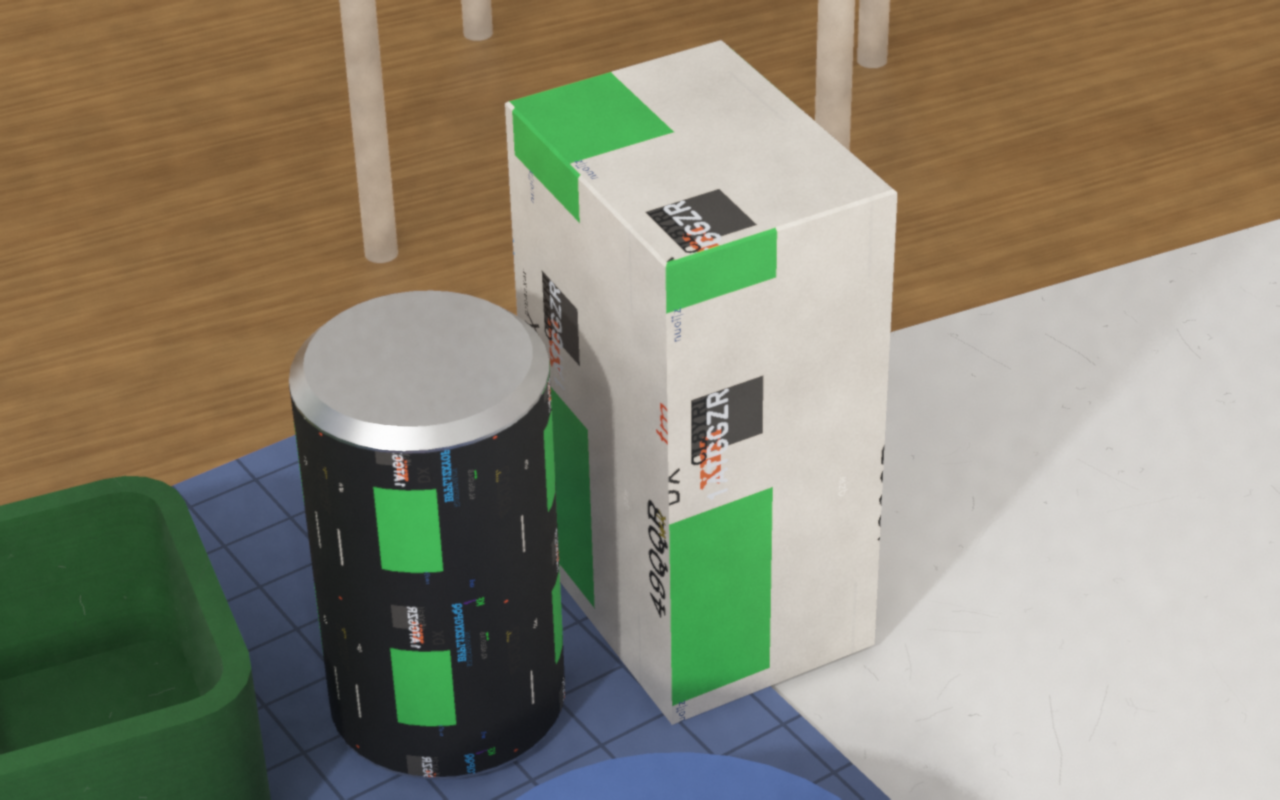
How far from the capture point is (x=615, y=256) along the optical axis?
0.652 metres

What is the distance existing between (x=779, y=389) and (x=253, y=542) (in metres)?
0.199

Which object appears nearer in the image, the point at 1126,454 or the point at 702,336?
the point at 702,336

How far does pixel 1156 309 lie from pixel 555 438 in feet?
0.816

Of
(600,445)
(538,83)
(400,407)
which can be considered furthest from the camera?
(538,83)

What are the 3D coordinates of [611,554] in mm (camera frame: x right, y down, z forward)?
(-8, 43, 721)

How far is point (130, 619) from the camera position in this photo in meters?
0.741

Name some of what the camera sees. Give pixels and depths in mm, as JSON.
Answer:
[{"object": "can", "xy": [432, 530], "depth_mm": 646}]

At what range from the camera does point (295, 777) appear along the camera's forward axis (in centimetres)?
70.7

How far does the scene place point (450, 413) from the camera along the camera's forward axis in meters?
0.635

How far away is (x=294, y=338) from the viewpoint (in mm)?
2101

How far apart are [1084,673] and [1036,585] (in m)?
0.039

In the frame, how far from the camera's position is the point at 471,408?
0.637m

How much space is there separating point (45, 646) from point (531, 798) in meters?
0.176

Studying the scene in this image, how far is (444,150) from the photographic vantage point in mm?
2325

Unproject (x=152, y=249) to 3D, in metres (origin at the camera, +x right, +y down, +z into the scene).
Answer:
(-0.416, -0.128, 2.207)

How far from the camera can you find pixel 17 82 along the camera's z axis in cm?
243.4
